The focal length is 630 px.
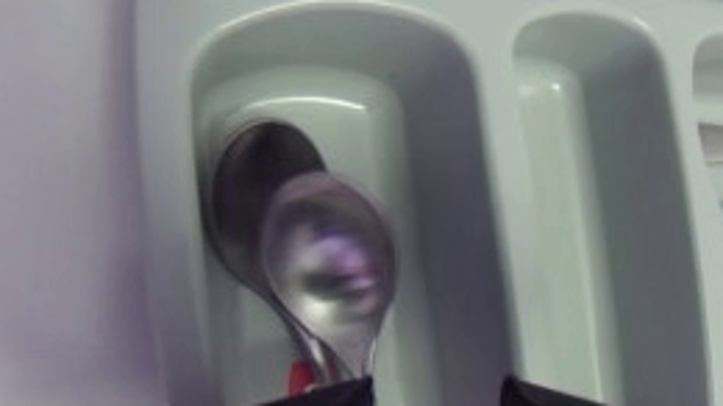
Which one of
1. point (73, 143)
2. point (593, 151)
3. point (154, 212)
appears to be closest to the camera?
point (154, 212)

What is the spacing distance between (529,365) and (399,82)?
7.1cm

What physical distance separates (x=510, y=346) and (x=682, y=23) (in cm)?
9.2

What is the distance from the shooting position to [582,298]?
6.29 inches

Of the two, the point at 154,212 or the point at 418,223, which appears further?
the point at 418,223

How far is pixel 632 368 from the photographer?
0.492 ft

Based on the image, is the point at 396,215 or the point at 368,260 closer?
the point at 368,260

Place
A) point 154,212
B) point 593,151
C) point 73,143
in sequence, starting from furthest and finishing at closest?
point 593,151 → point 73,143 → point 154,212

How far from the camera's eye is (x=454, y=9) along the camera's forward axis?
126 millimetres

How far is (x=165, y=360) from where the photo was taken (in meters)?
0.107

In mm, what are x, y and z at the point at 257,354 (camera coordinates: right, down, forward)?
(-24, 34, 139)

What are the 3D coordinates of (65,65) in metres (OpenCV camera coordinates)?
(-0.072, -0.033, 0.139)

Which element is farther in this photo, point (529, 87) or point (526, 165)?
point (529, 87)

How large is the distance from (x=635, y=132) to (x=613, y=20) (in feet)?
0.095

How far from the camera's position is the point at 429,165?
0.143m

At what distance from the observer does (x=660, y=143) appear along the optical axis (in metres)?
0.140

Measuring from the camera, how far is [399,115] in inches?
5.99

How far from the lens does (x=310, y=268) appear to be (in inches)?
4.55

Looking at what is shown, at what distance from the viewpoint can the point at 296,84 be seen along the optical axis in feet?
0.485

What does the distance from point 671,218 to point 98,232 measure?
13.4cm

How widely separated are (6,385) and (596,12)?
160mm

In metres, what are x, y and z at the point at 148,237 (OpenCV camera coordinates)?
(-0.039, 0.006, 0.110)

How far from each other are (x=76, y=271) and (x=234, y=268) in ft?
0.129
